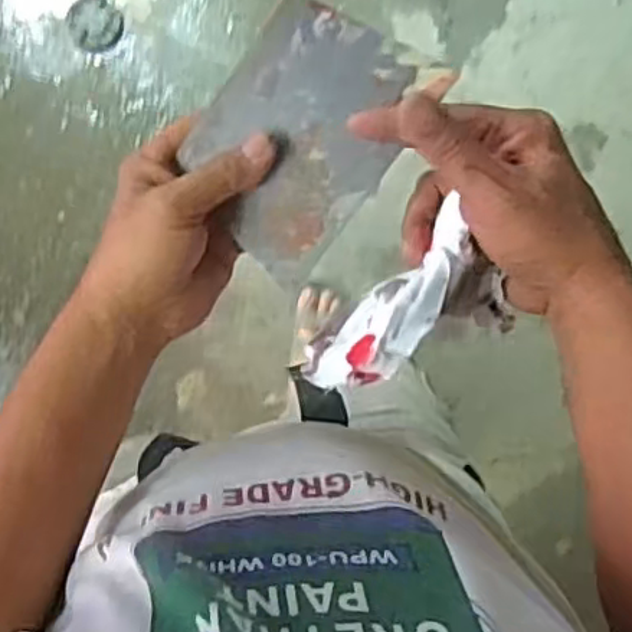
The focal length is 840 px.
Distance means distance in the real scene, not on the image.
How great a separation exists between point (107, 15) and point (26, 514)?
1160mm

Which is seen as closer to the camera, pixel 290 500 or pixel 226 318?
pixel 290 500

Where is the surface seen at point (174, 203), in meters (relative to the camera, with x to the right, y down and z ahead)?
(-0.073, -0.058, 0.432)

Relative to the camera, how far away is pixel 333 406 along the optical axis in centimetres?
55.6

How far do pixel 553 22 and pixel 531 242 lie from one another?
3.873ft

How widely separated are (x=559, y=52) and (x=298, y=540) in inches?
50.32

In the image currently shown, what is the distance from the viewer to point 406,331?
0.418 m

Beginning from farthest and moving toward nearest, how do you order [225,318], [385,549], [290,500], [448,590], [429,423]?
[225,318], [429,423], [290,500], [385,549], [448,590]

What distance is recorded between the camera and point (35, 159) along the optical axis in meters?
1.396

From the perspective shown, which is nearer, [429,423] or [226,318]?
[429,423]

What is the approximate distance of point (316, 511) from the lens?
0.386 meters

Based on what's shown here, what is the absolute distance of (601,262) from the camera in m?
0.396

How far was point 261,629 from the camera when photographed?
0.313m

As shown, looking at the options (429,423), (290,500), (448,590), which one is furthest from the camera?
(429,423)

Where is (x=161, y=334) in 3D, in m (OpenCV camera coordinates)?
(-0.085, 0.010, 0.462)

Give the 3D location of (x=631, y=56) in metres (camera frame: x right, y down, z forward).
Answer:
(0.531, -0.436, 1.449)

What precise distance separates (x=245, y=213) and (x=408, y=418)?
0.998 ft

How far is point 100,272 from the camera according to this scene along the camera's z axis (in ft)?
1.453

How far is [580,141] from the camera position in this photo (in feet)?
4.770

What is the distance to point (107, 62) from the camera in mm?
1390

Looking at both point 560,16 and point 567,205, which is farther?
point 560,16

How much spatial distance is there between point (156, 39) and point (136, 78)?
0.236 ft

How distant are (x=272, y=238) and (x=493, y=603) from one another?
23.2 centimetres
